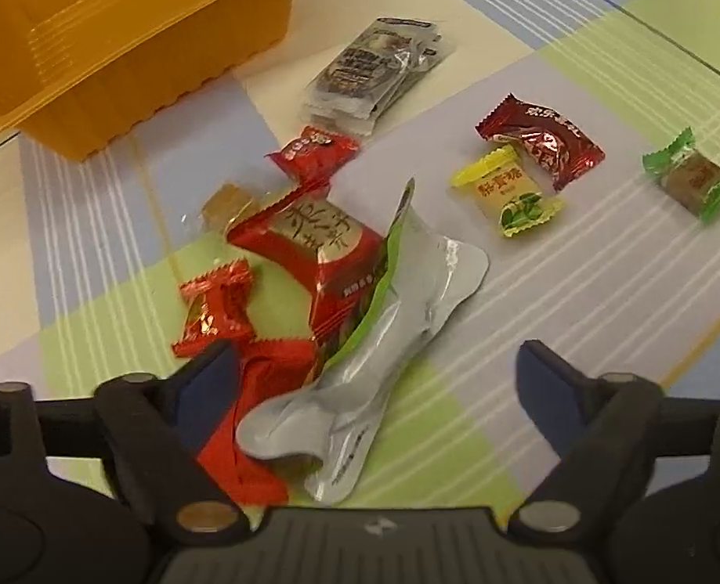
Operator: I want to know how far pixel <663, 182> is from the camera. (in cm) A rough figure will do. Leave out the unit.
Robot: 23
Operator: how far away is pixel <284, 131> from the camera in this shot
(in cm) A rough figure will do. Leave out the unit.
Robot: 29
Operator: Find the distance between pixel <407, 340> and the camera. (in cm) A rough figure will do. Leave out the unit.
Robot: 20
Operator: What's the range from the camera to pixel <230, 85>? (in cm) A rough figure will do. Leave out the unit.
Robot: 32
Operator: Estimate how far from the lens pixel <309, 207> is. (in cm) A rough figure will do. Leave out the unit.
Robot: 22
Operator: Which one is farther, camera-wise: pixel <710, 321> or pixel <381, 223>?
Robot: pixel <381, 223>
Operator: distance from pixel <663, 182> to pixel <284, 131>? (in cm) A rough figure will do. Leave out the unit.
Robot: 19
